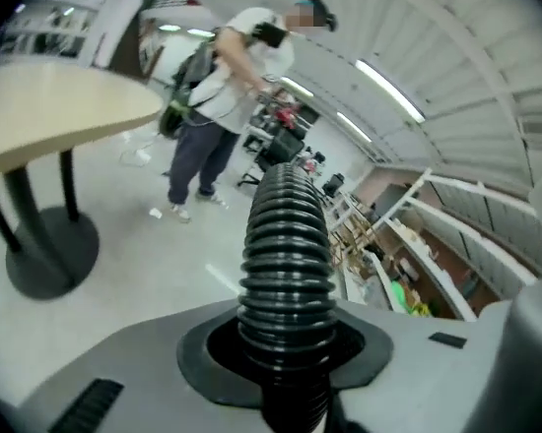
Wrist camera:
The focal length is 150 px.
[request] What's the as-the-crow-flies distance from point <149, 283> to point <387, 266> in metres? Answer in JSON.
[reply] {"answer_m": 1.97}
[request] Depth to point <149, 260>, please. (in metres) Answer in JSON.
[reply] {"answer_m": 0.71}
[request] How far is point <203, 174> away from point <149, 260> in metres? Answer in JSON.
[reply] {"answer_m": 0.80}
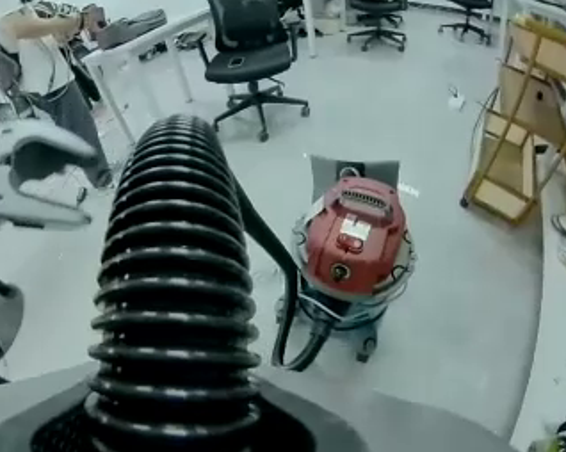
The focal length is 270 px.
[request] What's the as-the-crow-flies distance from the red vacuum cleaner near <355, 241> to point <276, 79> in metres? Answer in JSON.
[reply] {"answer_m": 2.21}
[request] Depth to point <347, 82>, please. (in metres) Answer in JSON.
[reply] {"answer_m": 2.20}
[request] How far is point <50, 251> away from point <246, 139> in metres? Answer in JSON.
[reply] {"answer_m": 1.45}
